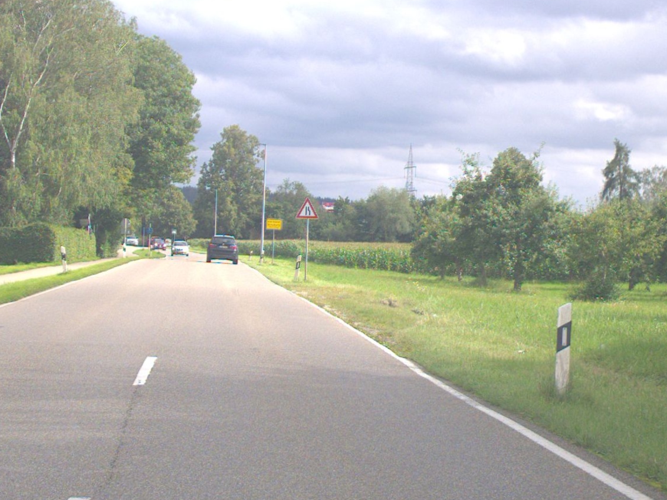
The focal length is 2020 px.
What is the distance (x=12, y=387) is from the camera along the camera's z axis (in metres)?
18.4

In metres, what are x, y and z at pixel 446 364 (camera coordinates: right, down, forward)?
(1.35, 1.35, 24.00)

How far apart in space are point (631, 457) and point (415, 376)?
27.1 feet

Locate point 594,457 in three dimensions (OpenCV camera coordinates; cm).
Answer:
(179, 142, 1388)

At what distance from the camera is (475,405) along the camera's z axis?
60.2 feet

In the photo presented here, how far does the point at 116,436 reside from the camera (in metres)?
14.6

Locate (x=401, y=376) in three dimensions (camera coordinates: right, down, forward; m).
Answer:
(0.74, 1.36, 21.78)

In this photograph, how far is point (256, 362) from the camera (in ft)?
74.7

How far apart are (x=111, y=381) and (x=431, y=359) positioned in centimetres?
660

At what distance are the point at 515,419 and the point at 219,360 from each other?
650cm

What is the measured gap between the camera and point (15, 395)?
17.6m

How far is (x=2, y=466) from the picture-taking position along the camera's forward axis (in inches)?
508

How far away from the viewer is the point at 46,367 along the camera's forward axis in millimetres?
20849

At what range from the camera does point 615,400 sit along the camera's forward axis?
1932cm

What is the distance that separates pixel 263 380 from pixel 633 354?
739 centimetres

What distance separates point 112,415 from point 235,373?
15.5ft

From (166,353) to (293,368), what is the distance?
1.88 m

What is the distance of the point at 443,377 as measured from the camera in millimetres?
22182
